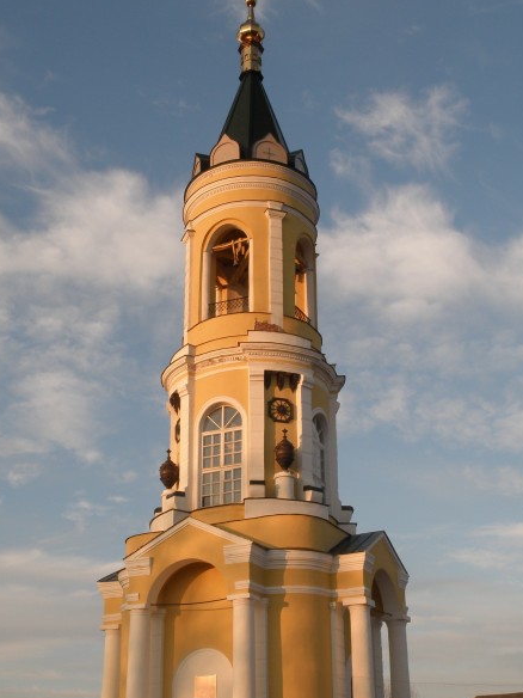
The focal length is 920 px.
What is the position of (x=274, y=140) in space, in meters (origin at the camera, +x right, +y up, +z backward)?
(0.38, 6.23, -27.84)

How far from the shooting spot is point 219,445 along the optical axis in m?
24.3

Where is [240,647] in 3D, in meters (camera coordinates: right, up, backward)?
(-0.46, -6.57, -20.05)

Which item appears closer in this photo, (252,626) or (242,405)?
(252,626)

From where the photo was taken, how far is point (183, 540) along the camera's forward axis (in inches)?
866

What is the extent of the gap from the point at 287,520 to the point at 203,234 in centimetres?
941

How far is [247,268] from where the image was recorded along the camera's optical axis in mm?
28205

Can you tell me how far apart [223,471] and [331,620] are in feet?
16.0

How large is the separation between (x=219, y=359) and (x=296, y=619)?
7.41 meters

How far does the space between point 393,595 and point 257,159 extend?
12938 millimetres

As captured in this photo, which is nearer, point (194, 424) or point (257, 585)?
point (257, 585)

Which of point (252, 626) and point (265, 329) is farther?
point (265, 329)

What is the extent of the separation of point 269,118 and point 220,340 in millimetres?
8113

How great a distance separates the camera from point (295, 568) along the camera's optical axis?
21447 millimetres

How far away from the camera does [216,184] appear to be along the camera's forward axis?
27174 millimetres

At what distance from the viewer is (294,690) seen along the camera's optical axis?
20.3 meters

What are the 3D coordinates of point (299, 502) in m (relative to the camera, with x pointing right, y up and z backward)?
(0.93, -3.81, -22.71)

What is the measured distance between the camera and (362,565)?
21.5 meters

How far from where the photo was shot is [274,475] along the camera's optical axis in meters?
23.6

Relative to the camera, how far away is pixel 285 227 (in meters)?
26.8

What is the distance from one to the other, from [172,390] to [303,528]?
624 centimetres
